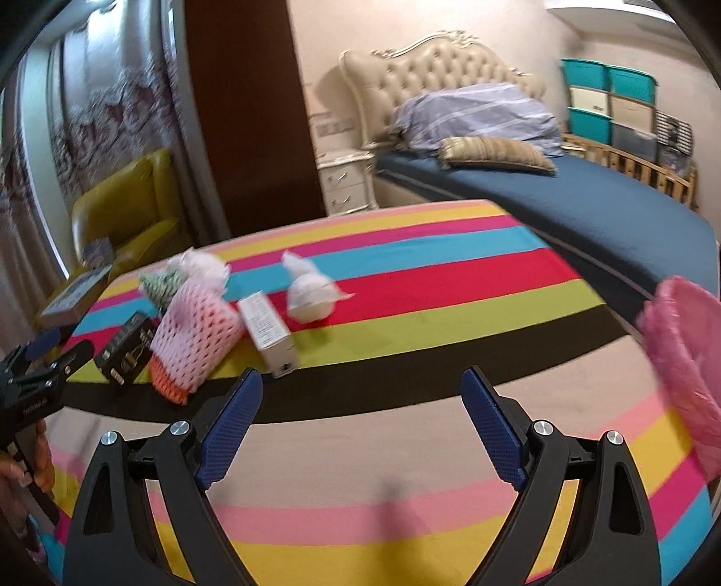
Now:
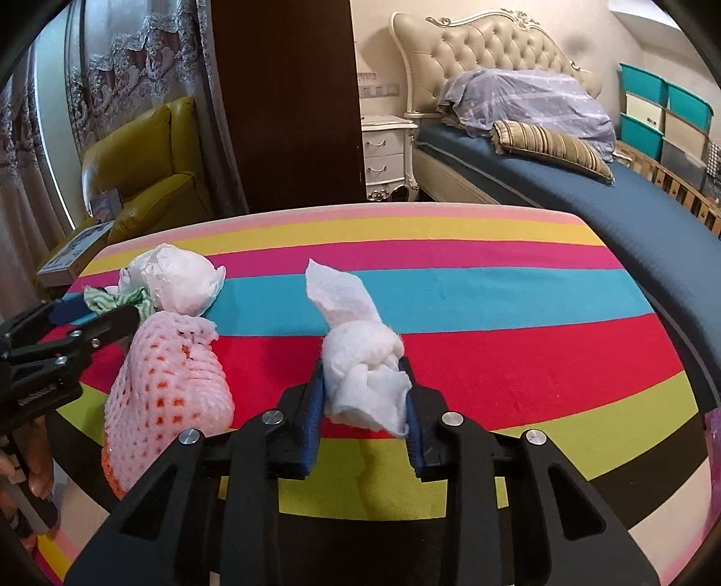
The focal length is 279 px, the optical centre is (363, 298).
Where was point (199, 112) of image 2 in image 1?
[177, 162]
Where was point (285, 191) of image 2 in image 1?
[262, 224]
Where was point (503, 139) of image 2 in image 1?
[447, 154]
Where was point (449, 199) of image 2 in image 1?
hidden
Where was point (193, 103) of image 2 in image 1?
[171, 154]
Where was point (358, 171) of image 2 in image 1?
[319, 204]
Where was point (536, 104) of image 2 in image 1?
[479, 116]
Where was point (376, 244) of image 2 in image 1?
[327, 241]
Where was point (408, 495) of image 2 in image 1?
[343, 348]
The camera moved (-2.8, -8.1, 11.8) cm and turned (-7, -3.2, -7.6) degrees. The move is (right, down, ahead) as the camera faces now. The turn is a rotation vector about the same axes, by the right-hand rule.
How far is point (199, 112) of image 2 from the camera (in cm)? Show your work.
Same point in image 1: (177, 162)
Lens distortion: too large to triangulate
Estimated depth ≈ 107.5 cm
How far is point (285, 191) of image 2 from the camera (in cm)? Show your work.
Same point in image 1: (262, 224)
Lens distortion: too large to triangulate
Estimated depth ≈ 56.4 cm
